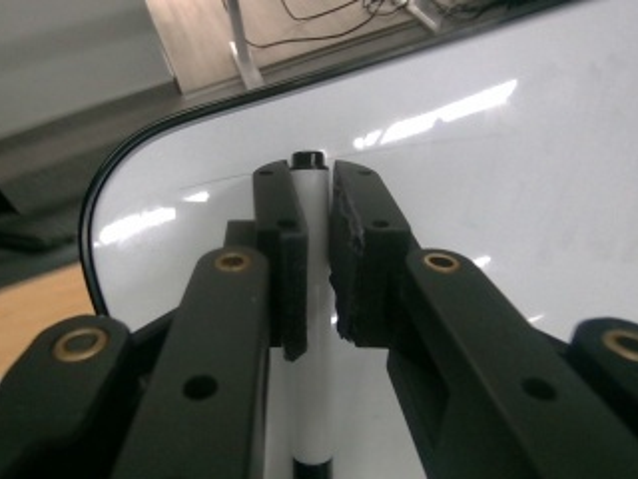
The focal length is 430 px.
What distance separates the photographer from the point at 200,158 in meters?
0.107

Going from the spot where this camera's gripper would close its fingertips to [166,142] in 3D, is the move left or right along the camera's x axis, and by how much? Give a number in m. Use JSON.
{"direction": "left", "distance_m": 0.033}

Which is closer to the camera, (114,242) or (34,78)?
(114,242)

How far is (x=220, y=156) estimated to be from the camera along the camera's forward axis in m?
0.108

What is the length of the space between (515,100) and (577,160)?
0.085 ft

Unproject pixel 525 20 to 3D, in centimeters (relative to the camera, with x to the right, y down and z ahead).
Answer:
(5.4, -5.8, 11.9)

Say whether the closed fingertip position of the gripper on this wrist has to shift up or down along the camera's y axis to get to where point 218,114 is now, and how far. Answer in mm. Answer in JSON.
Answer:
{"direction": "up", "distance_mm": 26}

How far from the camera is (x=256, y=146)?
0.109 m

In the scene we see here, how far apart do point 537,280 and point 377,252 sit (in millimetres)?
73

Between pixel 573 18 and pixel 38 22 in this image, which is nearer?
pixel 573 18

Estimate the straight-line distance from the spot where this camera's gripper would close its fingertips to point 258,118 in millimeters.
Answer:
28

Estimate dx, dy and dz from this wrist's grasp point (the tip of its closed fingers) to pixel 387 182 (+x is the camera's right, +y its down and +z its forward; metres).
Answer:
(0.023, -0.011, 0.011)

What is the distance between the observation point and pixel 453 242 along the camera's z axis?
12.5 cm

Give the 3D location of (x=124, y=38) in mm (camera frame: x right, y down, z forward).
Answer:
(-610, -628, 1304)

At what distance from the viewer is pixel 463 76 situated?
0.386ft

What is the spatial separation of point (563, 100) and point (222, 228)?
100mm

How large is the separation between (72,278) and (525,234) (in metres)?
0.374

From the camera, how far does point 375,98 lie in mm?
114

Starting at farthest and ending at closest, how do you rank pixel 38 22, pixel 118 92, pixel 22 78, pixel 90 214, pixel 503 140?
pixel 118 92
pixel 22 78
pixel 38 22
pixel 503 140
pixel 90 214

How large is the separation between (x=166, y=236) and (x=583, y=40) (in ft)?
0.407

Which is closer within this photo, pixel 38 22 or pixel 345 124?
pixel 345 124

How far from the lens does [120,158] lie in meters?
0.102

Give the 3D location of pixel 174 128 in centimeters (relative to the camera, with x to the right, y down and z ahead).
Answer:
(-3.6, -2.7, 10.4)

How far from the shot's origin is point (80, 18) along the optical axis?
120.8 cm

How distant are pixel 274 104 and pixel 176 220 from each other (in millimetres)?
38

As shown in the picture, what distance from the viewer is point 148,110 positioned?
1513 millimetres

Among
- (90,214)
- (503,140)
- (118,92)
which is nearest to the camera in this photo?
(90,214)
